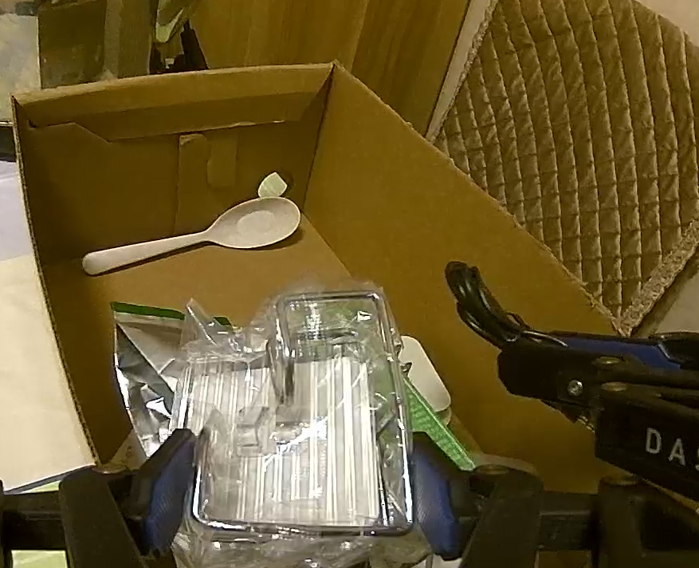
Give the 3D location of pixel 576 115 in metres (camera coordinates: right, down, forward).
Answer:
(0.279, -0.206, 0.671)

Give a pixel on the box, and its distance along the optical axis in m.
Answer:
(394,175), 0.350 m

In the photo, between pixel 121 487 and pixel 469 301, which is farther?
pixel 469 301

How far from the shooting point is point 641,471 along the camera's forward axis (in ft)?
0.396

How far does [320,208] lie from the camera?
432 mm

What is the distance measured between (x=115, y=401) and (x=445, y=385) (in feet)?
0.625

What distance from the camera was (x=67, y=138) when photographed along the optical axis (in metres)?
0.303

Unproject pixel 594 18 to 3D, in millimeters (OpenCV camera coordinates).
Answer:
(299, -317, 623)

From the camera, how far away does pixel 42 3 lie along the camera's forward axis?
1.227ft

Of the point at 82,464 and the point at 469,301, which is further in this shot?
the point at 82,464

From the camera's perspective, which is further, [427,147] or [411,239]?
[411,239]

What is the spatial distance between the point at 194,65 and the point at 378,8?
33.9cm

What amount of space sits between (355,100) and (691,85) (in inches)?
16.69

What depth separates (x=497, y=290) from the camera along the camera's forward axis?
29.9 cm

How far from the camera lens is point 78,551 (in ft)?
0.225

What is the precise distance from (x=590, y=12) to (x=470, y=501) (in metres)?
0.693

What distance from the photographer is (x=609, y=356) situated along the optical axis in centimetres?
17.6

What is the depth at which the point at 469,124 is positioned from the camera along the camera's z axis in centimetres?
79.7
